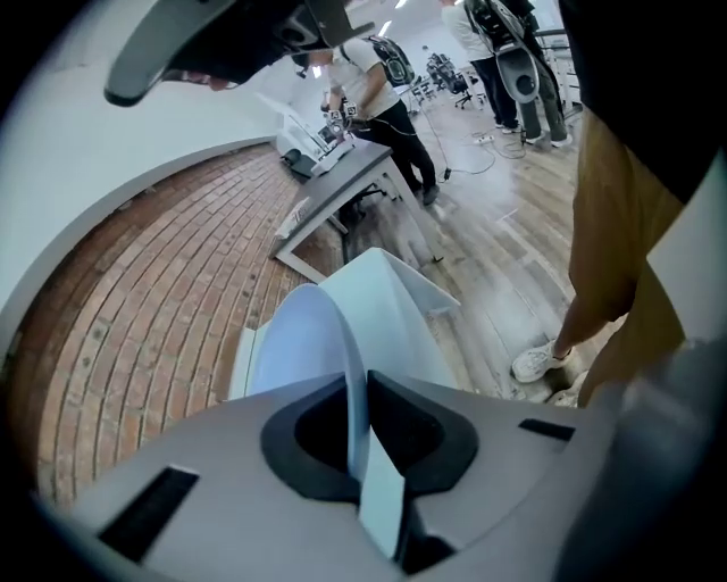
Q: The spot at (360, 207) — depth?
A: 235.4 centimeters
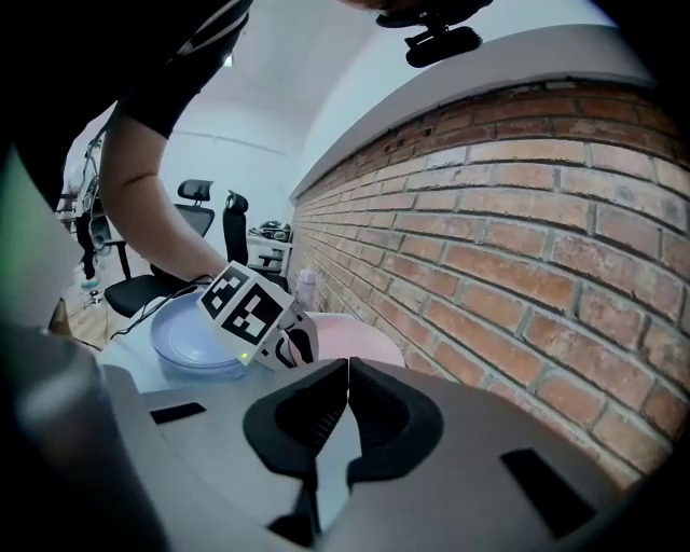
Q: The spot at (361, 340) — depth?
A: 41.0 centimeters
